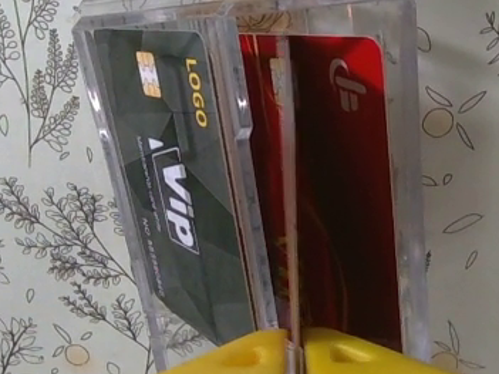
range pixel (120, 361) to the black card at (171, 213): 3.2 inches
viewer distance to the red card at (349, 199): 4.5 inches
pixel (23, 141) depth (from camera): 6.9 inches
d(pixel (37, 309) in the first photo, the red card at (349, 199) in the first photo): 5.3 inches
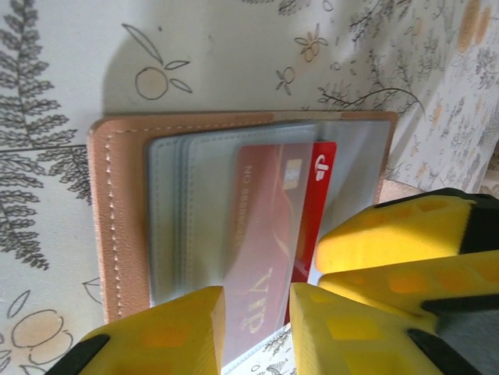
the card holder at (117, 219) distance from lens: 2.9 inches
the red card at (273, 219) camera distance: 4.3 inches
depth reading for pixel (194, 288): 3.7 inches
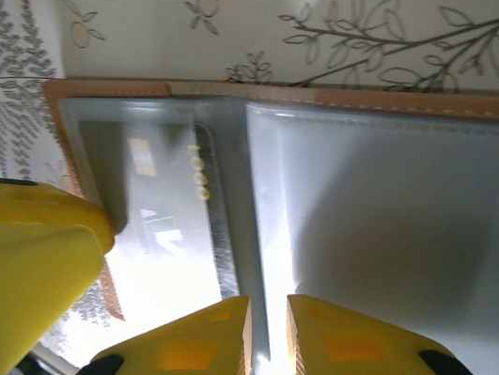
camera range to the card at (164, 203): 4.5 inches
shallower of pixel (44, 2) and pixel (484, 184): pixel (484, 184)
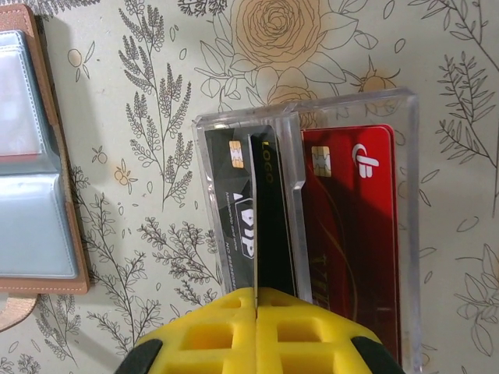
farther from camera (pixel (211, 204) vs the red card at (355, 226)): pixel (211, 204)
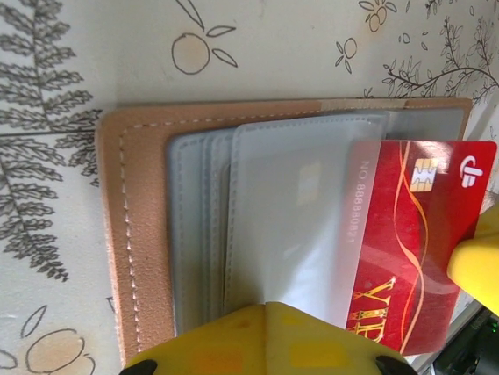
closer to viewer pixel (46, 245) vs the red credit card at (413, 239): pixel (46, 245)
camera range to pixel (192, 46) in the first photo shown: 4.5 inches
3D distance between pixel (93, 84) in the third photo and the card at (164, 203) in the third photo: 1.8 inches
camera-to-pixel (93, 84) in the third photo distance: 4.7 inches
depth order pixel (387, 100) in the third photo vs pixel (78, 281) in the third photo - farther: pixel (78, 281) in the third photo
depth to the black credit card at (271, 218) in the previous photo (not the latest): 4.2 inches
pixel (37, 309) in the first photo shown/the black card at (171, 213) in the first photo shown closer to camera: the black card at (171, 213) in the first photo shown
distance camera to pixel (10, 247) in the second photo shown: 2.6 inches
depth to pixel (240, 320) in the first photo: 5.5 inches
